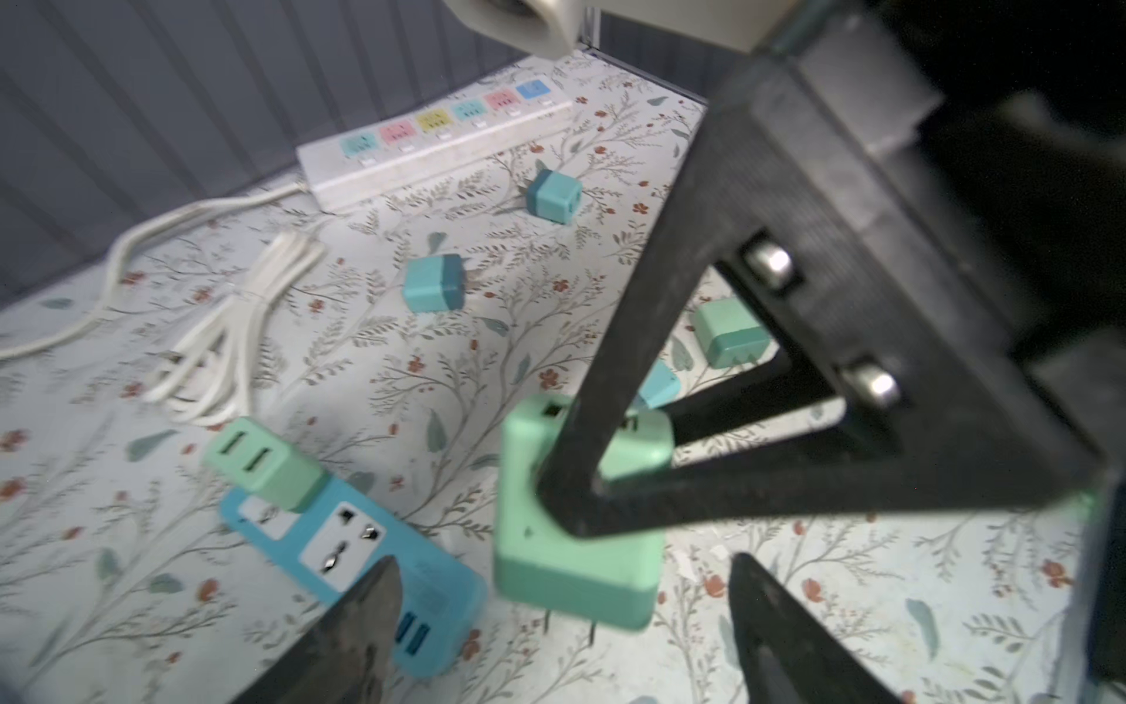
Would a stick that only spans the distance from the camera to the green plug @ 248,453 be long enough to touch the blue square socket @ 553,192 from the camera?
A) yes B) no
B) no
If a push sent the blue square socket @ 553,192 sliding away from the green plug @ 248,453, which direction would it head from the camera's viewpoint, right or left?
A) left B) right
B) right
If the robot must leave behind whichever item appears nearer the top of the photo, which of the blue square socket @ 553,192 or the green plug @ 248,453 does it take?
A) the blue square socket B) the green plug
B) the green plug
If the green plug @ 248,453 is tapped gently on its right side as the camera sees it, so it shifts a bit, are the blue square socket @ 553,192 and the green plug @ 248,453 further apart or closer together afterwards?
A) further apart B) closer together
A) further apart
